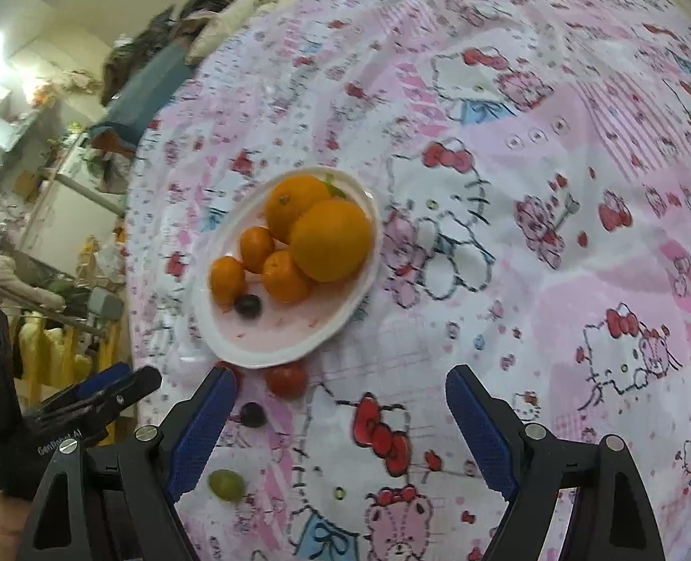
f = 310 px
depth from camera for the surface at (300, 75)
~39.1 centimeters
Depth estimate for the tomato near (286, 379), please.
~21.4 centimeters
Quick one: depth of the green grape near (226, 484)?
~19.7 centimeters
